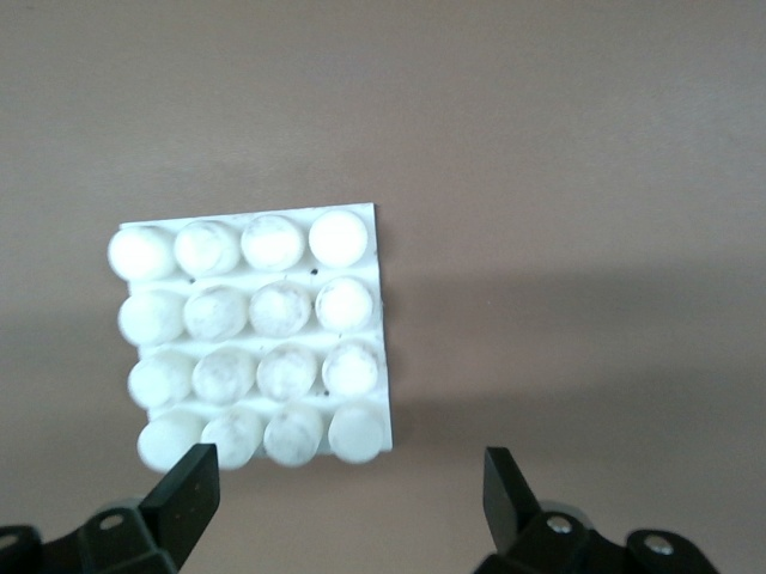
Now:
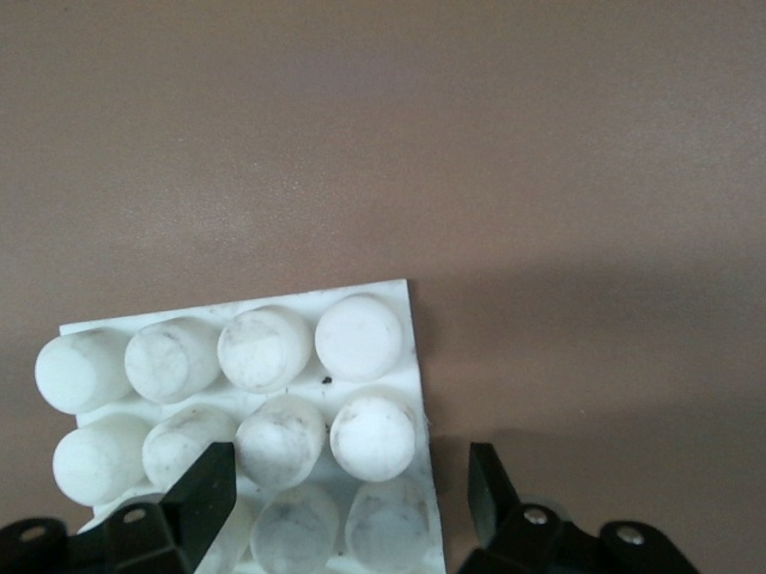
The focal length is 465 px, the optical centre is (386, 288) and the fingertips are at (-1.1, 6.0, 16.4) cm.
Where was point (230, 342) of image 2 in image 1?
[251, 234]
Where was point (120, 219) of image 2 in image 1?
[167, 148]
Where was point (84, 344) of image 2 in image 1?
[147, 233]
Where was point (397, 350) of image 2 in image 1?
[364, 248]
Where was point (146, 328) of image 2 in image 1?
[191, 224]
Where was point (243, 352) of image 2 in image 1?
[260, 241]
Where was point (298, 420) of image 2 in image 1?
[294, 292]
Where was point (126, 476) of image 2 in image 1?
[172, 327]
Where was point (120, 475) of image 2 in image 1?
[168, 325]
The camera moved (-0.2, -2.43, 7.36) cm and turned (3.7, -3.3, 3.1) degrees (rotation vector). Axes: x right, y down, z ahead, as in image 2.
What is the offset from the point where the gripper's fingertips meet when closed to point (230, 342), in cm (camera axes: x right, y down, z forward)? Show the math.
Same point in image 1: (251, 234)
Lens distortion: small
With the camera's turn undone = (251, 234) rotated by (-3.7, 3.3, -3.1) degrees = (278, 271)
Disparity in y = 271 − 342 = -71 px
Pixels from centre = 271 − 288 = -17 px
Depth = (focal length × move down − pixels from centre × move ahead) / disparity = (465 × (-2.43) − (-17) × 7.36) / (-71) = (-1129.95 − (-125.12)) / (-71) = -1004.83 / (-71) = 14.2 cm
Right of the camera = (x − centre x) × depth / focal length = (230 − 386) × 14.2 / 465 = -4.8 cm
Down from the camera = (y − centre y) × depth / focal length = (342 − 288) × 14.2 / 465 = 1.6 cm
From the fingertips = (right, down, depth) − fingertips = (-4.8, 1.6, 14.2) − (-1.1, 6.0, 16.4) = (-3.7, -4.4, -2.2) cm
Between the fingers? no
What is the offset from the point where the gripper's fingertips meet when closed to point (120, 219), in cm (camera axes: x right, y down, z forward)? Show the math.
Same point in image 1: (167, 148)
Lens distortion: small
With the camera's turn undone = (167, 148) rotated by (-3.7, 3.3, -3.1) degrees = (196, 194)
Disparity in x = 196 − 120 = 76 px
Pixels from centre = 196 − 386 = -190 px
Depth = (focal length × move right − pixels from centre × move ahead) / disparity = (465 × (-0.2) − (-190) × 7.36) / 76 = (-93 − (-1398.4)) / 76 = 1305.4 / 76 = 17.2 cm
Right of the camera = (x − centre x) × depth / focal length = (120 − 386) × 17.2 / 465 = -9.8 cm
Down from the camera = (y − centre y) × depth / focal length = (219 − 288) × 17.2 / 465 = -2.6 cm
From the fingertips = (right, down, depth) − fingertips = (-9.8, -2.6, 17.2) − (-1.1, 6.0, 16.4) = (-8.7, -8.6, 0.8) cm
Between the fingers? no
